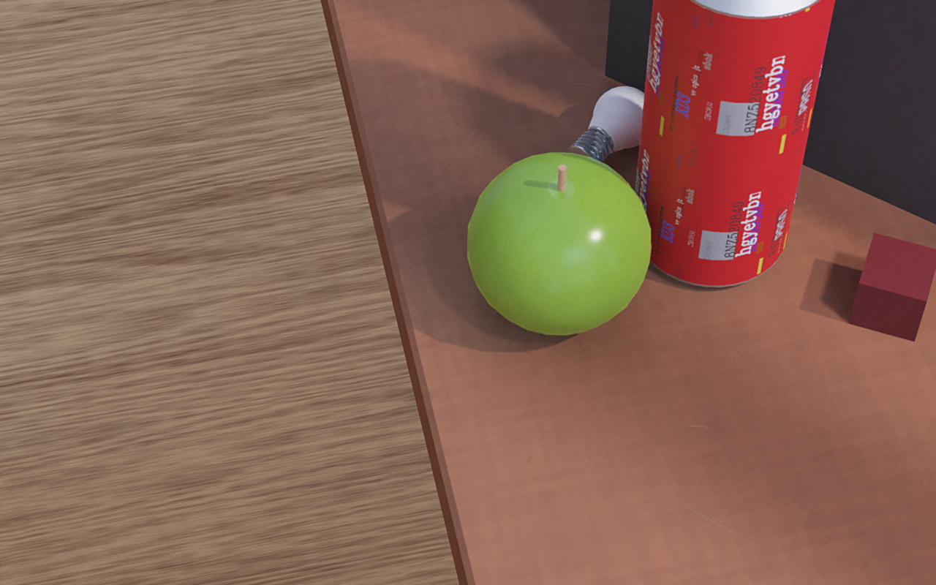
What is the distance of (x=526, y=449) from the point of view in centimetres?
60.6

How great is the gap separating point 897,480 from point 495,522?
127mm

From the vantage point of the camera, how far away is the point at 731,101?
56.8 cm

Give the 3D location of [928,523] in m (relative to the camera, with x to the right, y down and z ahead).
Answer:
(0.142, 0.071, 0.589)

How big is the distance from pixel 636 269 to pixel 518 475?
0.07 m

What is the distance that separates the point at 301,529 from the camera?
1465 millimetres

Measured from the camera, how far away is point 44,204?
5.457 feet

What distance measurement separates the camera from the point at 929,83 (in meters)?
0.62

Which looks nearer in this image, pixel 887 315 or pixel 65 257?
pixel 887 315

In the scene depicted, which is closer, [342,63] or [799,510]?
[799,510]

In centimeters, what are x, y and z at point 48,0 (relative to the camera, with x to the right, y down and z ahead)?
(-39.9, -27.8, 181.6)

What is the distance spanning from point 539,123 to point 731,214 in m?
0.11

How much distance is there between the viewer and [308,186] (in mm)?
1674

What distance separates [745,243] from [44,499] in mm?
973

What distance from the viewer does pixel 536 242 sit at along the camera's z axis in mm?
593

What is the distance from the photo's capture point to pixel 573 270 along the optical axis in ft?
1.95

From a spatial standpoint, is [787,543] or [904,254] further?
[904,254]
